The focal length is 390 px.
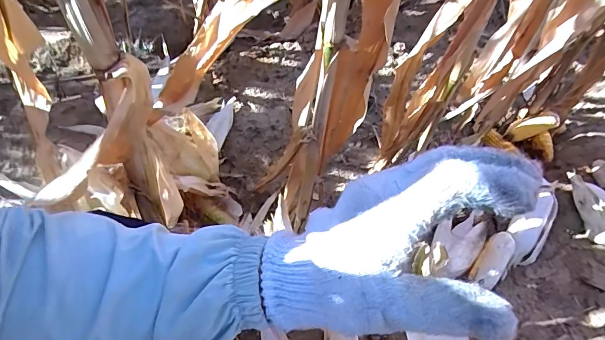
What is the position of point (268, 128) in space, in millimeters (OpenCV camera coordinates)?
(-95, -116, 1089)

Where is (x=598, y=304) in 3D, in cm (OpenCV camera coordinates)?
(66.2, 30.2, 87.6)

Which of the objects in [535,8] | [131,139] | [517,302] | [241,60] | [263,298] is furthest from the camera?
[241,60]

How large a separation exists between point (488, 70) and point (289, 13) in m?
0.549

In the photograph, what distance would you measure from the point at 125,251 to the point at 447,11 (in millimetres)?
580

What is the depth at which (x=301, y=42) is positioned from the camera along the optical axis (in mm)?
1160

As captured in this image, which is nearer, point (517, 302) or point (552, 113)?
point (517, 302)

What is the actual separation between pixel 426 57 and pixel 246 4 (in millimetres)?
331

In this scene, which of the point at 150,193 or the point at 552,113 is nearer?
the point at 150,193

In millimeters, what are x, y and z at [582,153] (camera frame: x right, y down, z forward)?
(867, -52, 1216)

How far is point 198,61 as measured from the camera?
22.10 inches

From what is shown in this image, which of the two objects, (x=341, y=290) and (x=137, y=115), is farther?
(x=137, y=115)

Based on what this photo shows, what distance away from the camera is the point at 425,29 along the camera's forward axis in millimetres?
653

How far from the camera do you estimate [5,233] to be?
0.830 ft

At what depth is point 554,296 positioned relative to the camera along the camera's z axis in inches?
37.45

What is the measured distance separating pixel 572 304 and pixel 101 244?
3.412 feet

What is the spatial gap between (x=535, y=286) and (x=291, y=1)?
94.0 cm

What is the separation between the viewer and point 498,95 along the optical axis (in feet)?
3.027

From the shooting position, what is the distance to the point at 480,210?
0.208m

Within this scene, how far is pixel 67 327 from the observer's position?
23.9cm

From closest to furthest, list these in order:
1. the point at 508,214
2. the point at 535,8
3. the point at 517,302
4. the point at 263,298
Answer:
the point at 508,214 < the point at 263,298 < the point at 535,8 < the point at 517,302

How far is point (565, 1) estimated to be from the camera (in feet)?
2.580

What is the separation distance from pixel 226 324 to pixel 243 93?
39.28 inches
